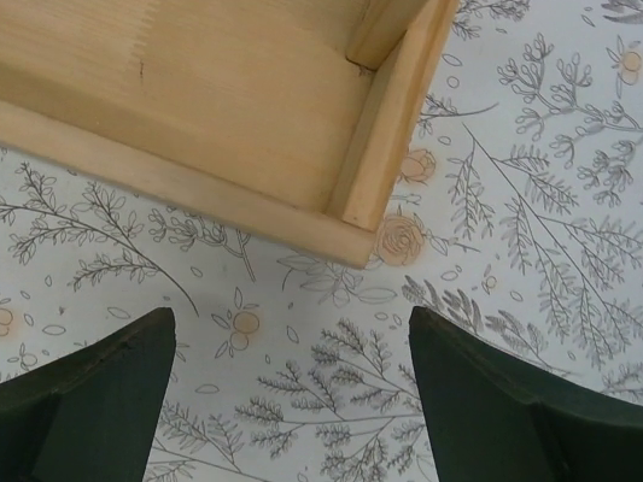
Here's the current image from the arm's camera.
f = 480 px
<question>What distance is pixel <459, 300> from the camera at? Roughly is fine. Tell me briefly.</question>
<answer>254 mm from the camera.</answer>
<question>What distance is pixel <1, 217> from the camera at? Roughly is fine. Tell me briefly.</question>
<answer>217 mm from the camera.</answer>
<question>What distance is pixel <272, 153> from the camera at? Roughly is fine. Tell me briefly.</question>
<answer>234 mm from the camera.</answer>
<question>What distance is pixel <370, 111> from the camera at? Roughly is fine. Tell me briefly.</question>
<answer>211 mm from the camera.</answer>
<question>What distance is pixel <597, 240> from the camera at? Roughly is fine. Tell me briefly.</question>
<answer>266 mm from the camera.</answer>
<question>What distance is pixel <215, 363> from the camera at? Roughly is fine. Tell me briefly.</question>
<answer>234 mm from the camera.</answer>
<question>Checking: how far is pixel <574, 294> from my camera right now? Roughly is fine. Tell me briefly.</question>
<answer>Approximately 264 mm.</answer>
